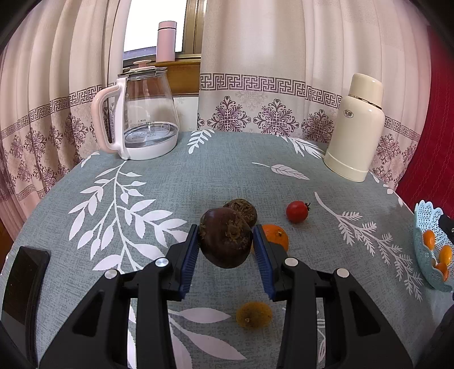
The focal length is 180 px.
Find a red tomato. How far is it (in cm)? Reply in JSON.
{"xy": [296, 211], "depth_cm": 20.7}
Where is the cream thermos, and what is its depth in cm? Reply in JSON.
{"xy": [357, 128], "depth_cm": 27.6}
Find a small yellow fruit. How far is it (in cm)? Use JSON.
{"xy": [254, 314], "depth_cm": 10.4}
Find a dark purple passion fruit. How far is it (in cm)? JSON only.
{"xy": [226, 241], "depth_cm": 10.5}
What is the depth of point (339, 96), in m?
0.447
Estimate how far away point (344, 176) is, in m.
0.332
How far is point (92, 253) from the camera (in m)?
0.144
